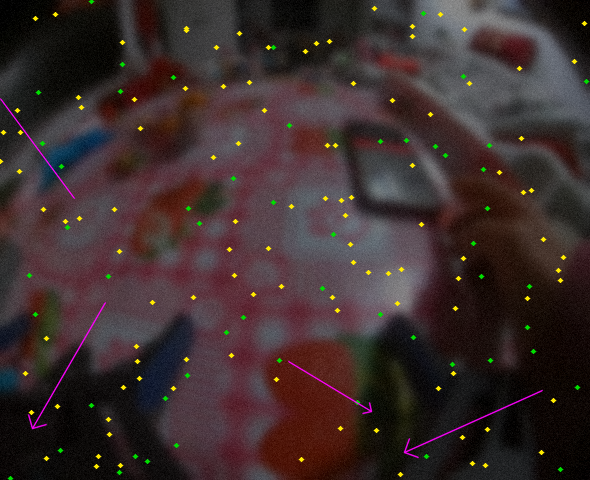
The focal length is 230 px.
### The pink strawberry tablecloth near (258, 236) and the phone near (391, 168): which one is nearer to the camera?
the pink strawberry tablecloth

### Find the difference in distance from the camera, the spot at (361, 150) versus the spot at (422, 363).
approximately 13 cm

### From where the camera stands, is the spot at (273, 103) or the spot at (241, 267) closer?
the spot at (241, 267)

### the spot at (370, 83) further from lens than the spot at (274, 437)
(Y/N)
Y

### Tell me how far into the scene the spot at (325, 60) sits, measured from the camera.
approximately 169 cm

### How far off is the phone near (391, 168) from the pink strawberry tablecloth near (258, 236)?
approximately 13 cm

